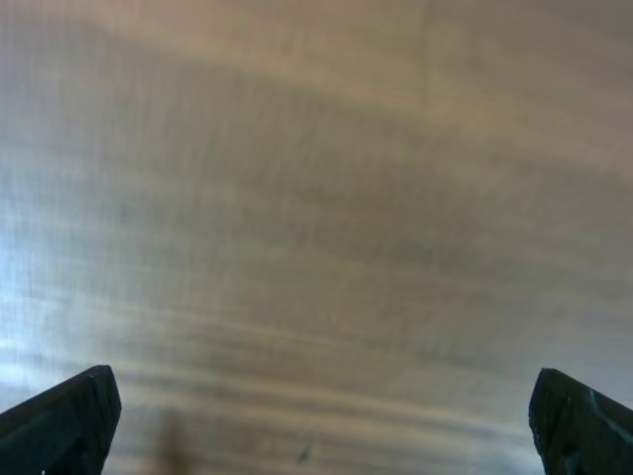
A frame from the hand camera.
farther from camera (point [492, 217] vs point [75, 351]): point [492, 217]
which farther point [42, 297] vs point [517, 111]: point [517, 111]
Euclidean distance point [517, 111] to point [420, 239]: 4.5 in
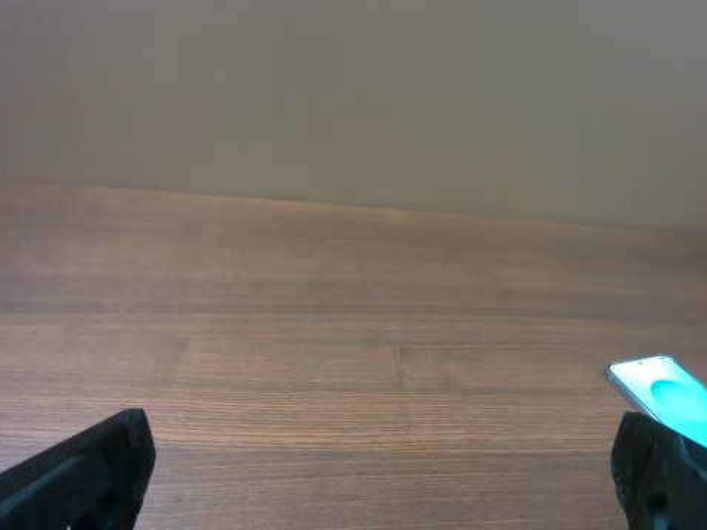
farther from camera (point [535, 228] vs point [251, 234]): point [535, 228]
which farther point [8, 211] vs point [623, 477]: point [8, 211]
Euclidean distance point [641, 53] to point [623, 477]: 24.0 in
